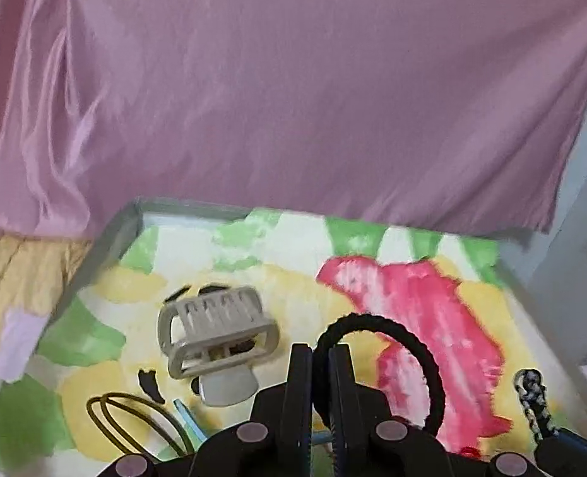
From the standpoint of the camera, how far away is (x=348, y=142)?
2.938 ft

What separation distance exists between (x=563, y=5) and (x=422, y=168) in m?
0.633

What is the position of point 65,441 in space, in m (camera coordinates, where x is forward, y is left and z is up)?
(0.146, 0.113, -0.096)

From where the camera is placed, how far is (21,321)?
213 mm

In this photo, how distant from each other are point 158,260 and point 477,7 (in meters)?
0.910

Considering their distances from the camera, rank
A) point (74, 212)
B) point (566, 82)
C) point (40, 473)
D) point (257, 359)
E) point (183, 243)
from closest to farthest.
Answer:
1. point (40, 473)
2. point (257, 359)
3. point (183, 243)
4. point (74, 212)
5. point (566, 82)

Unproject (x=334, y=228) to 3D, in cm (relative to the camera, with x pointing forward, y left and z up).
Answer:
(33.0, -3.5, 0.9)

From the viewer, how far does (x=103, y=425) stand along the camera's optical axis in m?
0.164

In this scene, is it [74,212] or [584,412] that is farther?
[74,212]

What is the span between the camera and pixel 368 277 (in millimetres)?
317

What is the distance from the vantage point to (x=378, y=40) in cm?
78.4

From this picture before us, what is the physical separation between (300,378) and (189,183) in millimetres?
784

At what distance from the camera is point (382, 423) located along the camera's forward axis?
0.078 meters

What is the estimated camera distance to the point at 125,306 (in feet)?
0.790

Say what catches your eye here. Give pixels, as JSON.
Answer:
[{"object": "black hair tie", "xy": [388, 367]}]

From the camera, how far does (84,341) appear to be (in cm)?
20.0

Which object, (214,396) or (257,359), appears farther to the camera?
(257,359)
